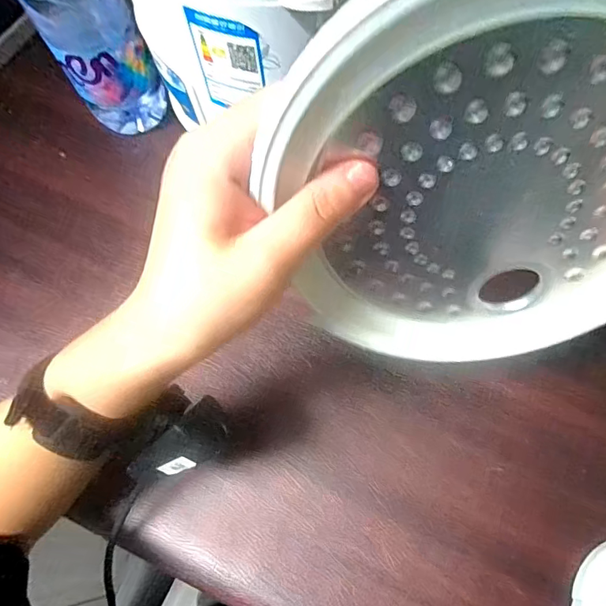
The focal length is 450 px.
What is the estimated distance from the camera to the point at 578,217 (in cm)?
20.1

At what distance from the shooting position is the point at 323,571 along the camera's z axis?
0.304 m

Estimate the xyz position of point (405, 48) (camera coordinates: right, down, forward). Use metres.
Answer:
(0.032, -0.074, 0.149)

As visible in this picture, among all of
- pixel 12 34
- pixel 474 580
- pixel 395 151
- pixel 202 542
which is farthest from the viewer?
pixel 12 34

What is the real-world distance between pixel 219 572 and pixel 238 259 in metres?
0.250

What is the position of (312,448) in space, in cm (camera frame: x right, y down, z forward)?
(0.7, 11.8, 34.8)

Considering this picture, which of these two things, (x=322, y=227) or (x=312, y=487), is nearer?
(x=322, y=227)

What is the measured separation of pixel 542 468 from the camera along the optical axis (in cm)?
32.3

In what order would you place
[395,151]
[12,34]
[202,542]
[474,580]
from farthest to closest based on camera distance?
[12,34], [202,542], [474,580], [395,151]

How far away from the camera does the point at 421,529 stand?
0.308m

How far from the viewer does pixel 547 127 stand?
0.171 metres

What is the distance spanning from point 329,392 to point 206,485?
0.394ft

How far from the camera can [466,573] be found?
28.9 cm

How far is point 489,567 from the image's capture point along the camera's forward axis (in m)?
0.289

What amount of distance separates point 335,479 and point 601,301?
22.2cm

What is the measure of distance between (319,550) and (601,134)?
30.3 centimetres

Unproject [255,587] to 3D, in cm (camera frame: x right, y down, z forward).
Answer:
(-3.6, 20.9, 30.5)

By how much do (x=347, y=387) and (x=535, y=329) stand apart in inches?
6.40

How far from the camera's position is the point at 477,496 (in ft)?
1.036

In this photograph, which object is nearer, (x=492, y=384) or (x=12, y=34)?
(x=492, y=384)

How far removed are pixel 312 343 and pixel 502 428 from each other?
0.568ft

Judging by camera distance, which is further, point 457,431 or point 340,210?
point 457,431

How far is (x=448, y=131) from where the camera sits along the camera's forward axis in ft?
0.583
